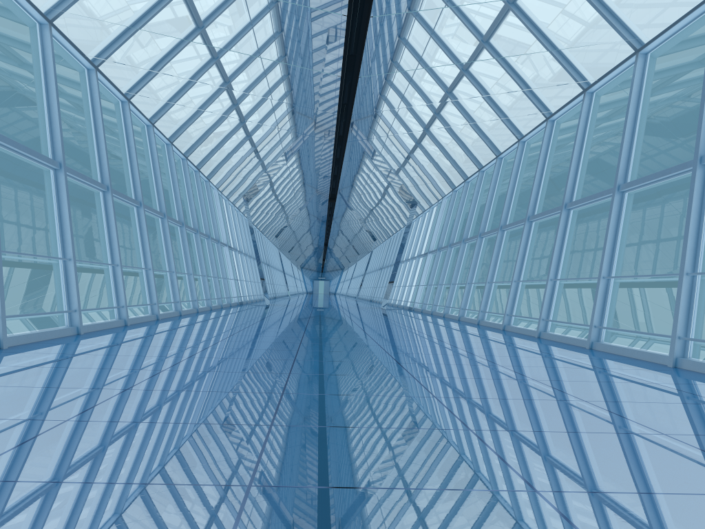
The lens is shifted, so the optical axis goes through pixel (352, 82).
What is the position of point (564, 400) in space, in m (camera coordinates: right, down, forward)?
(1.42, 2.13, 3.90)

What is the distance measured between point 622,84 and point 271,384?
132ft

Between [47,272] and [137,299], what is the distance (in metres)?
6.47

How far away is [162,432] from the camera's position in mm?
2720

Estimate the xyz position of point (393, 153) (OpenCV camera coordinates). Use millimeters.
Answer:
(992, 1722, 14111)

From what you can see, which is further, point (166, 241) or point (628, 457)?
point (166, 241)

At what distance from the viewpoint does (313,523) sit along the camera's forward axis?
1.71 meters

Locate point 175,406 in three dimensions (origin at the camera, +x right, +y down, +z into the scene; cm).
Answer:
(-100, 183, 330)

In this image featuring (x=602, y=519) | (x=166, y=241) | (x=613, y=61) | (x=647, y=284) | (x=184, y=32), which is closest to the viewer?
(x=602, y=519)

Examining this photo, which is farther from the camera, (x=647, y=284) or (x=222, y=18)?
(x=647, y=284)

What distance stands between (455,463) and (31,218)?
3222 centimetres

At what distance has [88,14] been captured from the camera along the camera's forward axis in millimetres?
8392

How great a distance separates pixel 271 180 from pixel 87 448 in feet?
54.6

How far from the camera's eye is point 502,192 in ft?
104

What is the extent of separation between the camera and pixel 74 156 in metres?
30.8

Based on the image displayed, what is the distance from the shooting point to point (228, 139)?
14369 mm

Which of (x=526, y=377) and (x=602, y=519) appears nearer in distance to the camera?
(x=602, y=519)

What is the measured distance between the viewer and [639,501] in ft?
6.55

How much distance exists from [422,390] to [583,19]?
17.6 feet

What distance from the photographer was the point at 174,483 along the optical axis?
202 cm

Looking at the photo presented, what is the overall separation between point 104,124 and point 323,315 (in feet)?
69.9

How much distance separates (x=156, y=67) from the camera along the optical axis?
1008 centimetres

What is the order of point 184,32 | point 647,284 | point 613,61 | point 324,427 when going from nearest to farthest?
1. point 324,427
2. point 184,32
3. point 613,61
4. point 647,284
